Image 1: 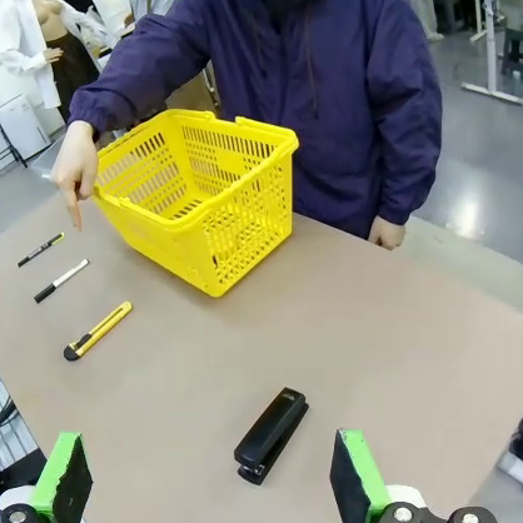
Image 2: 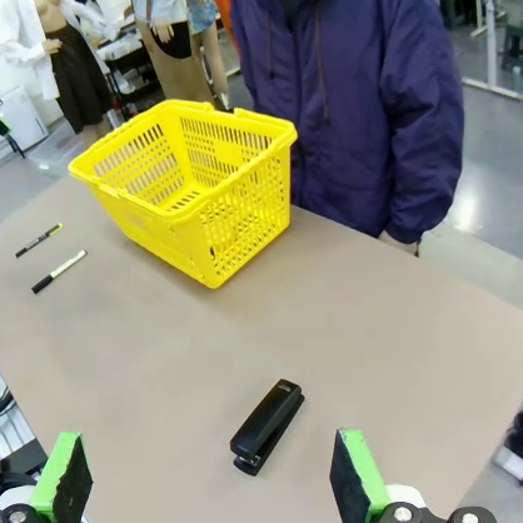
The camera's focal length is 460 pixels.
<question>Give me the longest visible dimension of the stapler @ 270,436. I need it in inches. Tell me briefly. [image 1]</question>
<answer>4.7 inches, roughly.</answer>
